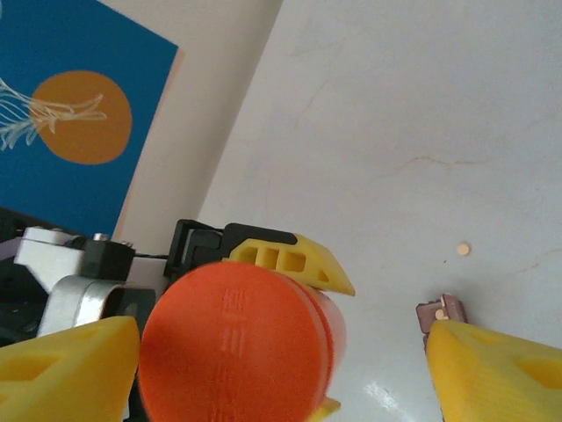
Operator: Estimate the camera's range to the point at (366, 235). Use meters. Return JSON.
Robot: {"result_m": 0.418}
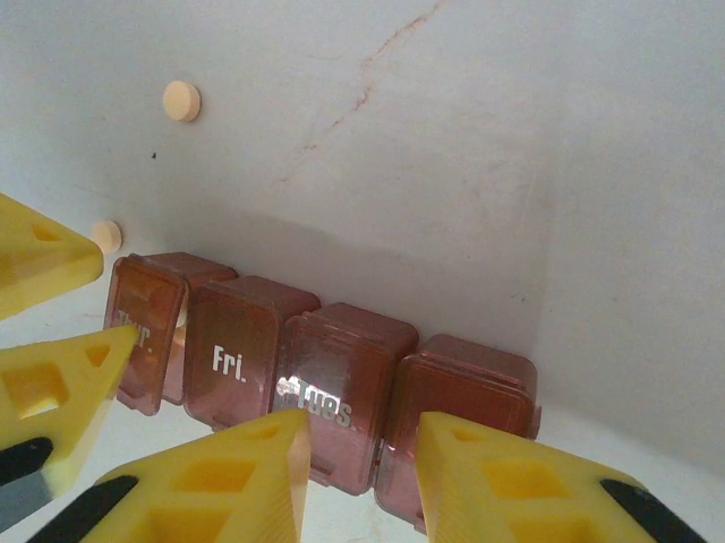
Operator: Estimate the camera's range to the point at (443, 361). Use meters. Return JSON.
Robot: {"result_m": 0.094}
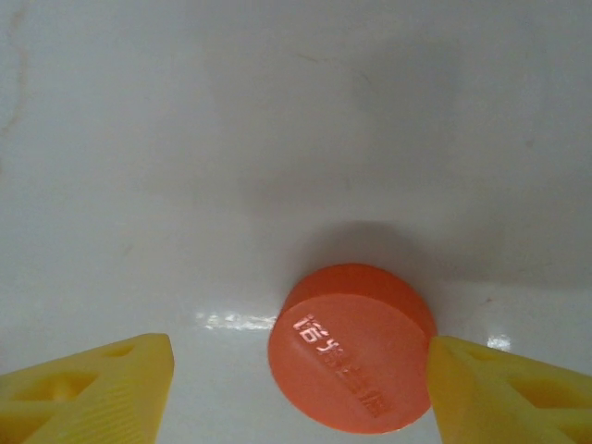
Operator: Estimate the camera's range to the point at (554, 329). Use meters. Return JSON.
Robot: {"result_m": 0.104}
